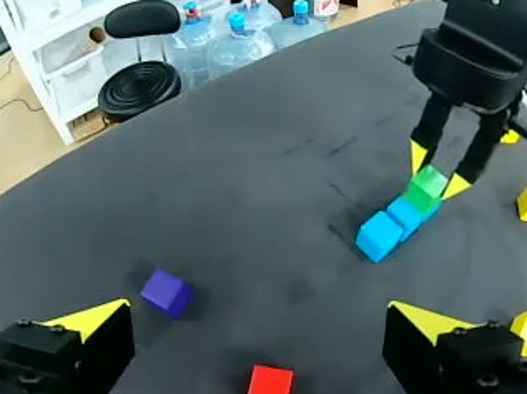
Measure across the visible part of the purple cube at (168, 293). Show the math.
True size ≈ 4.0 cm
Opposite edges: (145, 282), (187, 303)
Apparent size = √((187 - 145)² + (303 - 282)²) = 47 px
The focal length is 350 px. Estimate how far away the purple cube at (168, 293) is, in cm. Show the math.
Distance from the camera = focal length · true size / apparent size = 350 · 4.0 / 47 = 29.8 cm
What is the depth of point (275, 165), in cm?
39.2
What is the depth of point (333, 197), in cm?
36.1
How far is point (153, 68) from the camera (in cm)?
119.1
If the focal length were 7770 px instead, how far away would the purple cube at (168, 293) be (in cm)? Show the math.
Distance from the camera = focal length · true size / apparent size = 7770 · 4.0 / 47 = 661.3 cm
